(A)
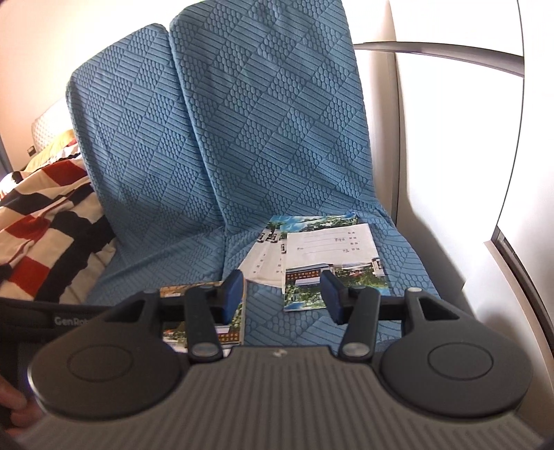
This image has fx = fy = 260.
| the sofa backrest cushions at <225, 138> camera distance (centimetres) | 50.0 |
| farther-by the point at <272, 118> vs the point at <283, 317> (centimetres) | 9.0 |
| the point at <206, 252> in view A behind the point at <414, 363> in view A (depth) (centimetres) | 53.5 |
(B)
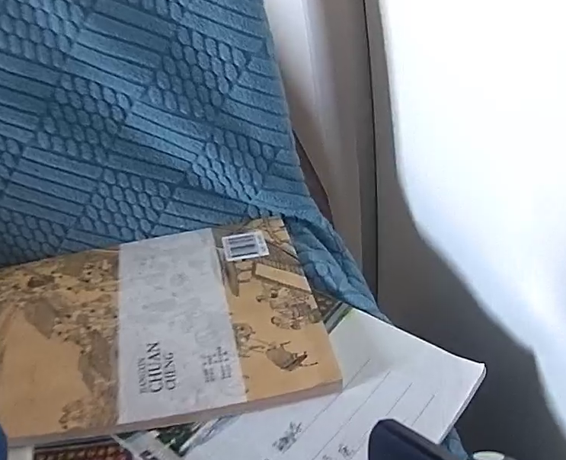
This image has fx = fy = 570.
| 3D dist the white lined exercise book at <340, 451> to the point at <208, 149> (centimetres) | 24.9 |
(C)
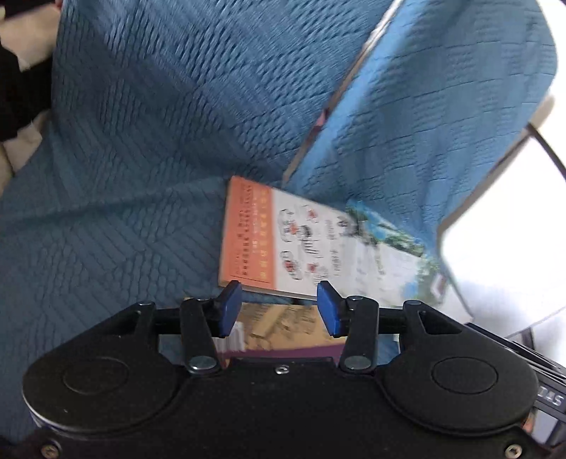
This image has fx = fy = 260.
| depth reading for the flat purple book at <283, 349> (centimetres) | 24.9 |
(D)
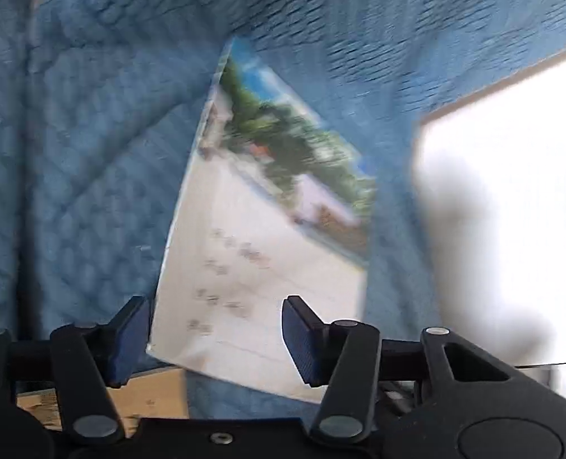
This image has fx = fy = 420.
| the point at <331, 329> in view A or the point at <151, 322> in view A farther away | point at <331, 329> in view A |
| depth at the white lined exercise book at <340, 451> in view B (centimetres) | 26.3 |
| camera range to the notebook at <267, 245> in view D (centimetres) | 23.6 |
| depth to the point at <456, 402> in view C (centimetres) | 4.0 |
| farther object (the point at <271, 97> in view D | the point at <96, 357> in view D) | point at <271, 97> in view D |
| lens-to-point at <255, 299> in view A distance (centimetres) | 44.7 |
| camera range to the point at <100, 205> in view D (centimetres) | 16.0 |
